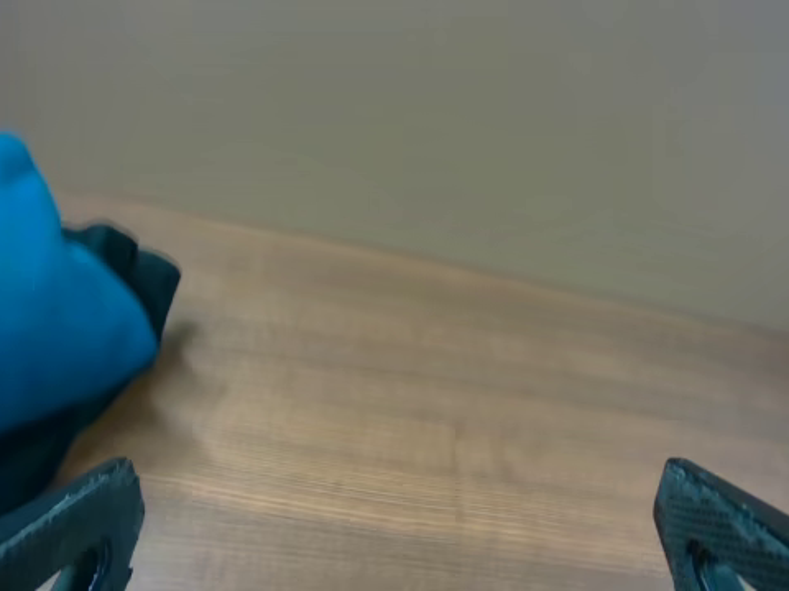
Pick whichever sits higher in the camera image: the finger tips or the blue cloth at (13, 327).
the blue cloth at (13, 327)
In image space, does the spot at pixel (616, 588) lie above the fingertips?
nope
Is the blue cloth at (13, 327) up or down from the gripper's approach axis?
down
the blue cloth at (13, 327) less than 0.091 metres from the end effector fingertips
nope
